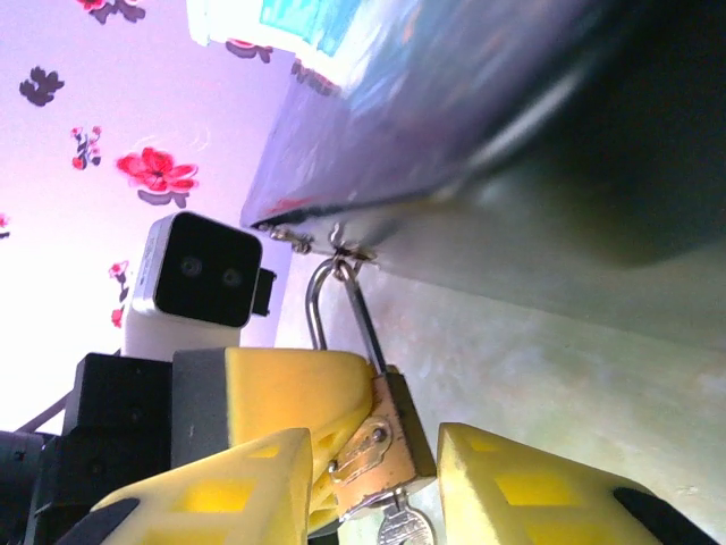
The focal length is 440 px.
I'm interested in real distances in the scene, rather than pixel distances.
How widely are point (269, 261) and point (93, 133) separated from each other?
1.058 feet

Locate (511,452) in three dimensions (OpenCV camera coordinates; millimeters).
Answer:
(25, 31, 75)

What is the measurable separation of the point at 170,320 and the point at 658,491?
6.50 inches

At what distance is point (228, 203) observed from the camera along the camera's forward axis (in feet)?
2.362

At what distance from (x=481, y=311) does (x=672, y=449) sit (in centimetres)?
9.4

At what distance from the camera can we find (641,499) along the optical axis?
0.061 m

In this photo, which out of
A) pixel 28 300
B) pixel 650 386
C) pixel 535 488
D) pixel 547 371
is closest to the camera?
pixel 535 488

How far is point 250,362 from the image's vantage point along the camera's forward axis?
0.113 m

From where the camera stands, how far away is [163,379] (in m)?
0.151

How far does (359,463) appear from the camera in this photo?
0.105 metres

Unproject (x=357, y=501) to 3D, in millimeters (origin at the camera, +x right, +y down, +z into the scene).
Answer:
(-2, 53, 103)

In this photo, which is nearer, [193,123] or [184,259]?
[184,259]

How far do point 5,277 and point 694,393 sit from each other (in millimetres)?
792

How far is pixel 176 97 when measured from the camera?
0.688 metres

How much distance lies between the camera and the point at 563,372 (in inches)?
5.77

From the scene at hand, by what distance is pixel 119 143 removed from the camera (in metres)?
0.665

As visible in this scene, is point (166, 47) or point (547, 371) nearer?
point (547, 371)

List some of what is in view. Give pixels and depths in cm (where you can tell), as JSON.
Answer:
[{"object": "key", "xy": [399, 529]}, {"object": "padlock", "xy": [396, 424], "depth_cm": 10.1}]
